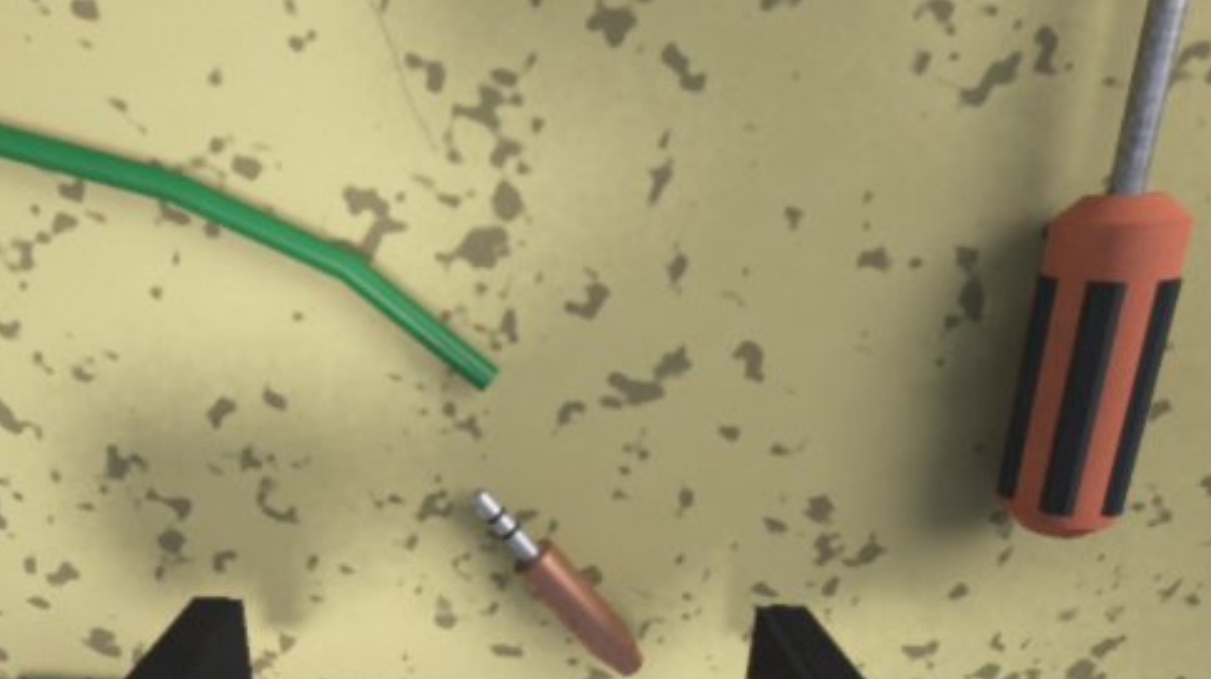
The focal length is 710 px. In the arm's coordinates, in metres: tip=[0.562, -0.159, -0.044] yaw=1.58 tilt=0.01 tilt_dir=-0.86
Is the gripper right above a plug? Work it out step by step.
Plug: at (563, 590)
Where the gripper would land: (500, 593)
Offset right in the picture: about 0.010 m
Offset up in the picture: about 0.005 m
Picture right, in the arm's axes = (cos(yaw), sin(yaw)) = (cos(1.58), sin(1.58)) = (-0.009, 1.000)
Picture up, in the arm's axes = (-sin(yaw), cos(yaw)) = (-1.000, -0.009)
Move = offset right * picture right + offset up * picture up = 0.010 * (-0.009, 1.000) + 0.005 * (-1.000, -0.009) = (-0.005, 0.010) m
Goal = tip + move = (0.562, -0.159) + (-0.005, 0.010) = (0.557, -0.149) m
Distance to move = sqrt((-0.005)^2 + 0.010^2) = 0.011 m
Lined up (within 0.02 m)? 0.011 < 0.02, so yes
